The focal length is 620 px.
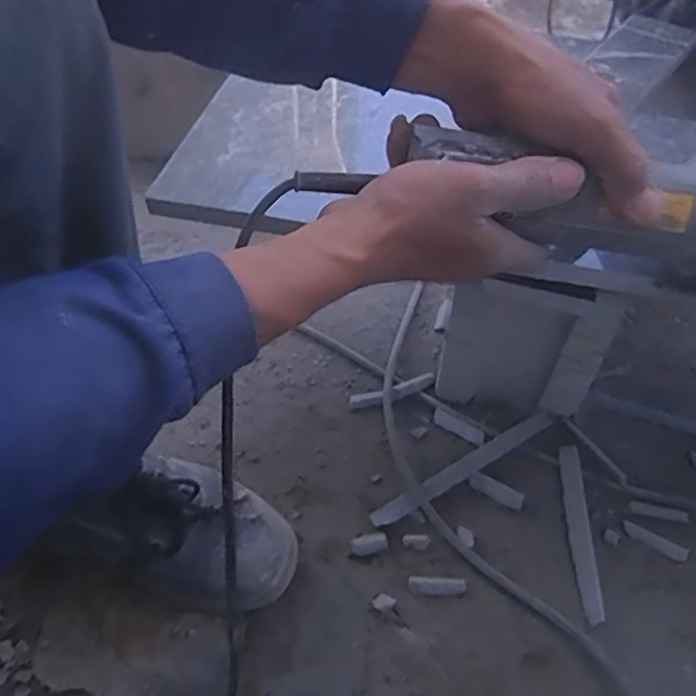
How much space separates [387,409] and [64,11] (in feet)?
1.509

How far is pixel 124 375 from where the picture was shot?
0.271m

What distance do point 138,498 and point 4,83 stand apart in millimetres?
332

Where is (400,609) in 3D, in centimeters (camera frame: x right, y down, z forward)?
(4.5, 22.5, 53.9)

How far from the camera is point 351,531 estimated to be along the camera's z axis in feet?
1.910

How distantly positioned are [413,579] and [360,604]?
5.1 cm

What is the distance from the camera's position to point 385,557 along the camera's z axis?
22.21 inches

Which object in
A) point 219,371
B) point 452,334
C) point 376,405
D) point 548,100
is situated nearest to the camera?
point 219,371

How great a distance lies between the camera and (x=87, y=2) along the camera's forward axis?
0.280 meters

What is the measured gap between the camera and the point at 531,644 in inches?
20.34

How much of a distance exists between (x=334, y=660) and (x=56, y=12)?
487 millimetres

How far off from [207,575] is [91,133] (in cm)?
34.2

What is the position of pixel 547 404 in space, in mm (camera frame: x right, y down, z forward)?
(198, 56, 619)

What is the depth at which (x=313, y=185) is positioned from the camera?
37.2 centimetres

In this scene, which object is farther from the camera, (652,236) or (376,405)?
(376,405)

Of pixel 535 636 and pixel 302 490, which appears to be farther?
pixel 302 490

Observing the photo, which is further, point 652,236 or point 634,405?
point 634,405

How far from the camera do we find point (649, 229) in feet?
1.205

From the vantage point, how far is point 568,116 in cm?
33.2

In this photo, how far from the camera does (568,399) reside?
0.612 metres

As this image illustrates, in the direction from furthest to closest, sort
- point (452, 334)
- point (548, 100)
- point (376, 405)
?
point (376, 405), point (452, 334), point (548, 100)

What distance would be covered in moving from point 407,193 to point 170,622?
16.33 inches

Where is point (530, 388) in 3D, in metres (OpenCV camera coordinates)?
(0.182, 0.041, 0.623)
